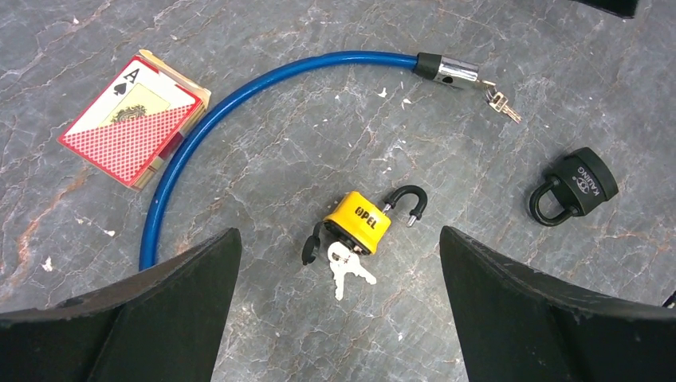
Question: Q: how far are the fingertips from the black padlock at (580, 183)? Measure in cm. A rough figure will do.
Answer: 30 centimeters in a straight line.

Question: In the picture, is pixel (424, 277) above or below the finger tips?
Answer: In the picture, pixel (424, 277) is below the finger tips.

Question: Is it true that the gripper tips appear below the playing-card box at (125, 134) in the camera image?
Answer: Yes.

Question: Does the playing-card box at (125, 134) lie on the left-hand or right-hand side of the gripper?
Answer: Looks like left.

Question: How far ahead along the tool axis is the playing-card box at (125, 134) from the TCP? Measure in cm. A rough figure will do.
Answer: Roughly 13 centimeters.

